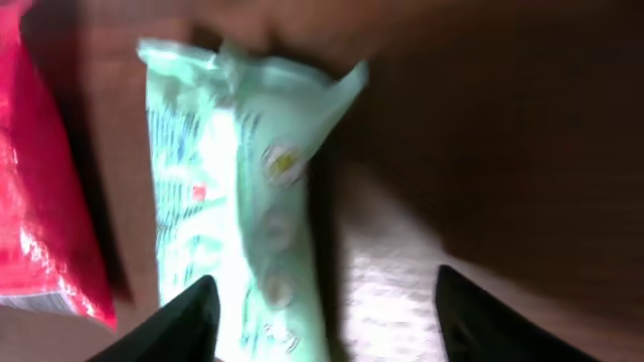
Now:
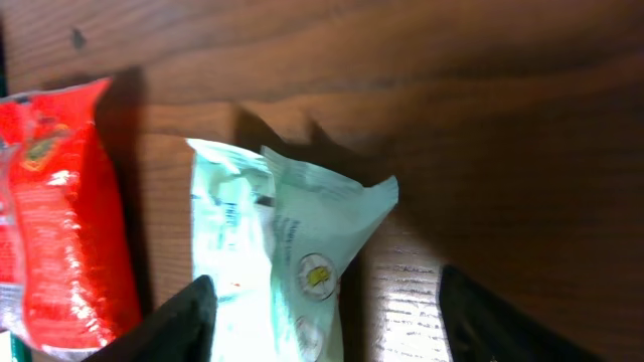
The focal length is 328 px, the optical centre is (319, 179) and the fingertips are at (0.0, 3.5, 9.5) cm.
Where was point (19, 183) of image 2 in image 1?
out of view
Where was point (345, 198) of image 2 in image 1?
[309, 94]
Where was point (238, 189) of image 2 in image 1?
[196, 98]
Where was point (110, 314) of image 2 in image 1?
[66, 255]
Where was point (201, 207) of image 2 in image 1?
[157, 122]
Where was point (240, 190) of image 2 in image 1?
[198, 99]
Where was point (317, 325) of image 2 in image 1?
[285, 213]
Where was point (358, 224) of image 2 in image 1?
[321, 114]
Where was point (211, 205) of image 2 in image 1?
[168, 117]
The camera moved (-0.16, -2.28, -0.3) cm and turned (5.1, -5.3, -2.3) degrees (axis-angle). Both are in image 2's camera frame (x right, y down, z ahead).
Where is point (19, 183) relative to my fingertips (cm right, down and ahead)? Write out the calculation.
Match in image 1: out of view, so can't triangulate
Depth ≈ 16.7 cm
Right of the camera ≈ -15.5 cm
Down from the camera ≈ 0.2 cm
From the fingertips = (right, down, depth) - fingertips = (-15.5, 0.2, 16.7) - (0.0, 3.5, 9.5) = (-15.5, -3.3, 7.2) cm
Between the fingers? no
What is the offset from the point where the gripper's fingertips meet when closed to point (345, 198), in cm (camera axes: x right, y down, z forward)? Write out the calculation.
Match in image 1: (309, 94)
Lens distortion: small
Corrected for the turn = (309, 94) rotated by (-5.1, 5.3, 2.3) degrees = (342, 125)
Parallax in y = 125 - 198 = -73 px
Pixels from centre = 125 - 179 = -54 px
Depth = (focal length * move down - pixels from centre * move ahead) / parallax = (328 * (-2.28) - (-54) * (-0.3)) / (-73) = (-747.84 - 16.2) / (-73) = -764.04 / (-73) = 10.5 cm
Right of the camera = (x - centre x) * depth / focal length = (345 - 319) * 10.5 / 328 = 0.8 cm
Down from the camera = (y - centre y) * depth / focal length = (198 - 179) * 10.5 / 328 = 0.6 cm
From the fingertips = (right, down, depth) - fingertips = (0.8, 0.6, 10.5) - (0.0, 3.5, 9.5) = (0.8, -2.9, 1.0) cm
Between the fingers? no
